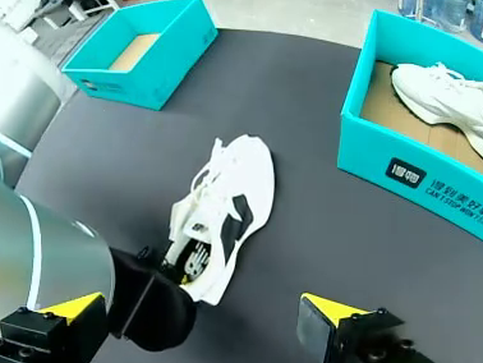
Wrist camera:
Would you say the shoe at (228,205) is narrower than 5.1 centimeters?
nope
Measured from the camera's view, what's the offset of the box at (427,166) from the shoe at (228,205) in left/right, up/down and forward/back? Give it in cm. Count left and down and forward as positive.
-25.0, -5.0, -13.3
